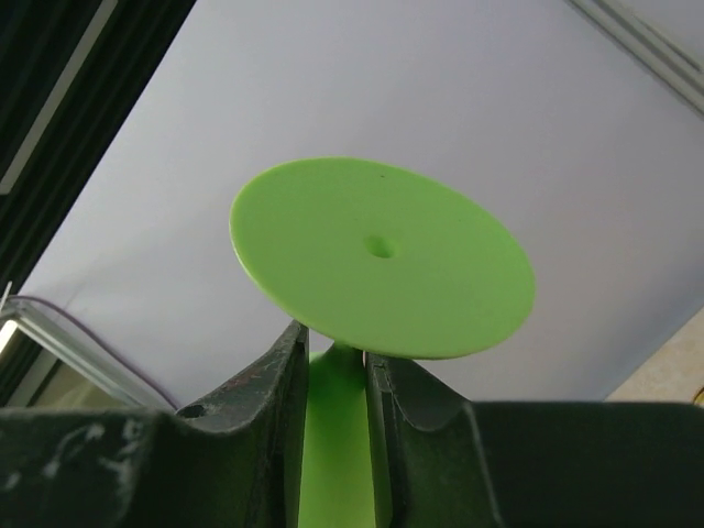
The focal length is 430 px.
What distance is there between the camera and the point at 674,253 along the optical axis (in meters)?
0.709

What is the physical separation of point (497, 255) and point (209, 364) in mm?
787

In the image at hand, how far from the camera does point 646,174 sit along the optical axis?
686 millimetres

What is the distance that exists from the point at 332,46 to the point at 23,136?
1521 millimetres

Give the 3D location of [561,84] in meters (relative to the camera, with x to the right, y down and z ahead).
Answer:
(0.327, -0.286, 0.666)

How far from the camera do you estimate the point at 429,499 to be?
0.055m

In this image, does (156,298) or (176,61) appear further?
(156,298)

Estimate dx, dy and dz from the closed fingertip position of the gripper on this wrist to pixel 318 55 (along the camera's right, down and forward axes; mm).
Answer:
(-50, -356, 529)

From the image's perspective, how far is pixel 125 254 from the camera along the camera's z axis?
30.82 inches

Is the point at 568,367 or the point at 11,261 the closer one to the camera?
the point at 568,367

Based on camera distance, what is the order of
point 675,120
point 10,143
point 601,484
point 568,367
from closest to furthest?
point 601,484 → point 675,120 → point 568,367 → point 10,143

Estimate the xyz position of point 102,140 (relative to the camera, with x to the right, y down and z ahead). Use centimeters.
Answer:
(-113.3, -57.8, 194.0)

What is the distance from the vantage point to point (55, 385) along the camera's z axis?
2.823 metres

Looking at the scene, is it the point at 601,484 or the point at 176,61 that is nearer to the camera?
the point at 601,484

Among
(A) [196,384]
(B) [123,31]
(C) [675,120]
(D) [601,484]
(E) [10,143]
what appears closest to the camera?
(D) [601,484]

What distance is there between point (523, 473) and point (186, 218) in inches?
31.23

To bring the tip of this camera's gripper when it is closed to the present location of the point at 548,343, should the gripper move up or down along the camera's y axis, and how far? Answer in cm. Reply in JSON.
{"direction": "down", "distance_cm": 11.6}

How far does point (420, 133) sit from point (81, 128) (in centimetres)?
172.2

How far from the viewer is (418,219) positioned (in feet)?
0.440

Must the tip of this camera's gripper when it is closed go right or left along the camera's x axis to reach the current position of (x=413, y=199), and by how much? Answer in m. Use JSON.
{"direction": "right", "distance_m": 0.024}

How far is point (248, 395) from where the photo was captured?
0.082 m

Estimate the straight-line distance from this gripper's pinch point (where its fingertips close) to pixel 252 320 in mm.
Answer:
670

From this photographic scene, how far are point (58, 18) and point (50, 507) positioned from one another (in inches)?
76.68

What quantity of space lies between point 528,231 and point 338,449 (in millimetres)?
677

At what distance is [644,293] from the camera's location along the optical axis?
72.8 cm

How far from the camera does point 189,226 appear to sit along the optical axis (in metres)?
0.759

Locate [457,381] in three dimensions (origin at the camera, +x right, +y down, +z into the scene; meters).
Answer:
(0.195, 0.211, 0.798)
